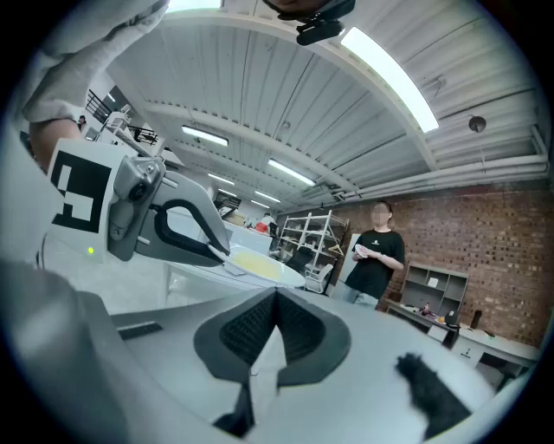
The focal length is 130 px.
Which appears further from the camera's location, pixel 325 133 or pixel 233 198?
pixel 233 198

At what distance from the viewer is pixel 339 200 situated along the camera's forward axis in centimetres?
345.5

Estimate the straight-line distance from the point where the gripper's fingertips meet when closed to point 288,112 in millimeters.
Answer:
2319

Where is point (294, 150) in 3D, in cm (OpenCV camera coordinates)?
(30.8, -145.6, 250.7)

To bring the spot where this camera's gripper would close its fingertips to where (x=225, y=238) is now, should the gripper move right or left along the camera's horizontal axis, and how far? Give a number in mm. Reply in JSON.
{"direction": "left", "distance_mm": 57}

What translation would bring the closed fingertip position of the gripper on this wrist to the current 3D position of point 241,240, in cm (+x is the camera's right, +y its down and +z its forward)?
(-21.5, 6.0, 62.2)

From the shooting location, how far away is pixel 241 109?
178.6 cm

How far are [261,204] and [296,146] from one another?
3.060m

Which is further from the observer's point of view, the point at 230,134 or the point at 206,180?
the point at 206,180

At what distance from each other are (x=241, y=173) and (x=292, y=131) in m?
2.590

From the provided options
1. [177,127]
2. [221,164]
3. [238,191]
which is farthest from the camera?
[238,191]

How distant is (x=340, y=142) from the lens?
1.903 metres

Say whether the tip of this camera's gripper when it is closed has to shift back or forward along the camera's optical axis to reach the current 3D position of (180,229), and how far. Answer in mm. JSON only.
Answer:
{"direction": "forward", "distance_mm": 602}

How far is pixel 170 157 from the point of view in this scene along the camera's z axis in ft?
11.577

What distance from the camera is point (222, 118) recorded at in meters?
2.049

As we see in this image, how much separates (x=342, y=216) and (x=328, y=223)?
0.810 m

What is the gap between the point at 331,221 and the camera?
3.062 m

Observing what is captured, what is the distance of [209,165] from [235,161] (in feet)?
3.674

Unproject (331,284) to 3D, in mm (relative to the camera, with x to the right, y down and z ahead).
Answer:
(1102, 1335, 2505)

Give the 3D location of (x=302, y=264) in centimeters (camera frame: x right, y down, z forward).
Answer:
(47.9, 91.2, 266.5)

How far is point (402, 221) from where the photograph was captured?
1769 mm

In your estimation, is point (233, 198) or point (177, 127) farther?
point (233, 198)

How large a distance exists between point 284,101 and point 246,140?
1.321 meters

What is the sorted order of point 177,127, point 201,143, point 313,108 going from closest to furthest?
point 313,108 → point 177,127 → point 201,143

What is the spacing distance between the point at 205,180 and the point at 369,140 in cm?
496.0

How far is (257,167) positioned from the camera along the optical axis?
3694 mm

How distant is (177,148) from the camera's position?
3121 millimetres
